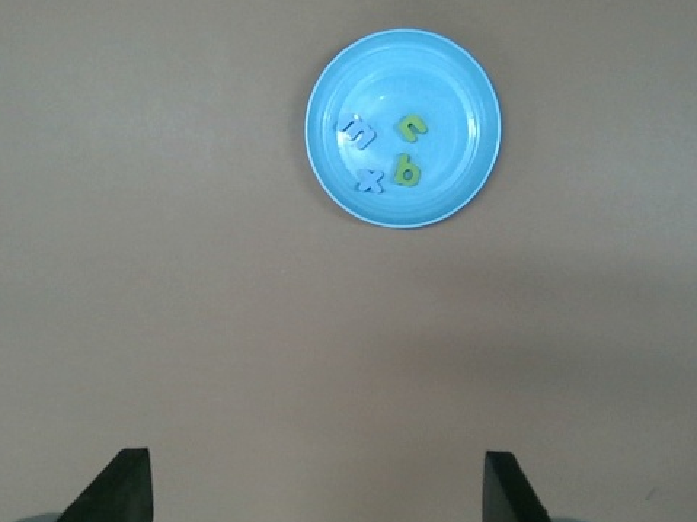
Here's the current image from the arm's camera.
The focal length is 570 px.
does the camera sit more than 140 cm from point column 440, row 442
no

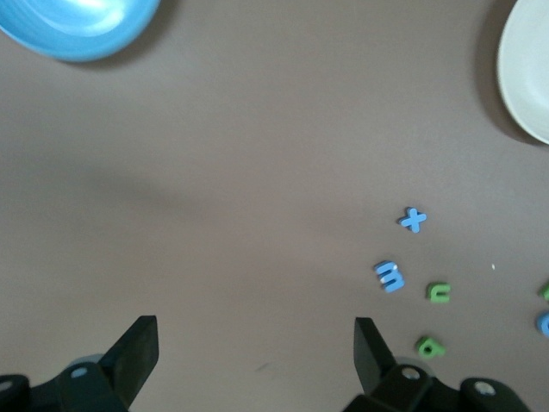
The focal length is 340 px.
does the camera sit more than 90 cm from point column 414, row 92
no

